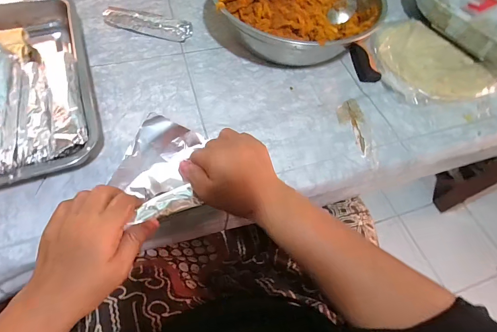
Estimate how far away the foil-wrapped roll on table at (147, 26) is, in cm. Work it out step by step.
Endpoints: (102, 14), (192, 34)
True size ≈ 16.4 cm
Size in pixels = √((192 − 102)² + (34 − 14)²) = 92 px
Focal length ≈ 290 px
Distance from the camera = focal length × true size ÷ size in pixels = 290 × 16.4 ÷ 92 = 51.7 cm
